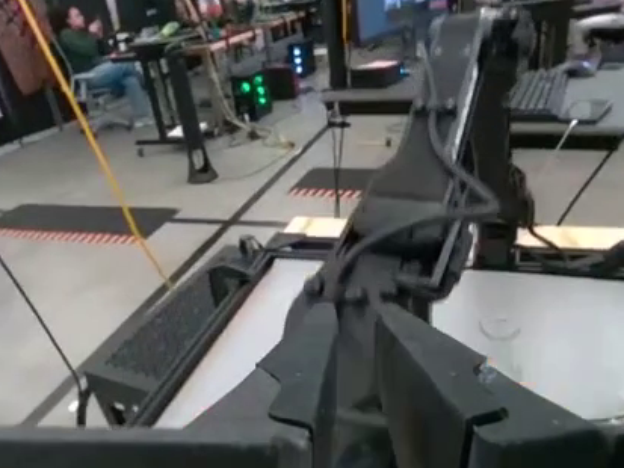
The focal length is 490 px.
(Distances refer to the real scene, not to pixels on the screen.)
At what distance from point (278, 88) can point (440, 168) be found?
17.523 feet

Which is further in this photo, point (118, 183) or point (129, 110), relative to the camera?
point (129, 110)

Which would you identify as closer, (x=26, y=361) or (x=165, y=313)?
(x=165, y=313)

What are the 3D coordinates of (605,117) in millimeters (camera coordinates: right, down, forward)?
(669, -267, 1123)

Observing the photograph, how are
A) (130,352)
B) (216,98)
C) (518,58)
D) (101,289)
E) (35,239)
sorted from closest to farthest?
1. (518,58)
2. (130,352)
3. (101,289)
4. (35,239)
5. (216,98)

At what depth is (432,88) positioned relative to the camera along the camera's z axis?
0.377 meters

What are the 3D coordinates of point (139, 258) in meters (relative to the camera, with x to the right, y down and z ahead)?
(-1.013, 0.147, 2.860)

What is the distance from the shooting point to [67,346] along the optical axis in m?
2.181

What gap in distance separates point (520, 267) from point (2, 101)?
6.004 m

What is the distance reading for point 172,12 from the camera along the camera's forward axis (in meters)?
4.265

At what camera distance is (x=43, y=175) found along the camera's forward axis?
14.867 ft

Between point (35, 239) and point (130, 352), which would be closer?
point (130, 352)

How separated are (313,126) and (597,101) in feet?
12.537

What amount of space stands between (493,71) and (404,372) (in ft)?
1.464

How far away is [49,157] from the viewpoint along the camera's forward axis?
198.88 inches

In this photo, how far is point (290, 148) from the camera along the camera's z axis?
435.7 cm

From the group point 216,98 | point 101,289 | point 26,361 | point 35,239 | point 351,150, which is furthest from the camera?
point 216,98

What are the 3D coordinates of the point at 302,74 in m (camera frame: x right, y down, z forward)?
(-0.105, -1.792, 5.561)

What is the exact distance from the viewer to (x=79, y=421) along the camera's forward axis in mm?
1255

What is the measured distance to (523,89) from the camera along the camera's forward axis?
137.0 centimetres

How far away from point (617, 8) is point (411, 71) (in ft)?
9.021

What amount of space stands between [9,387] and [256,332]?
1833mm

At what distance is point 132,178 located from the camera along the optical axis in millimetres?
4132
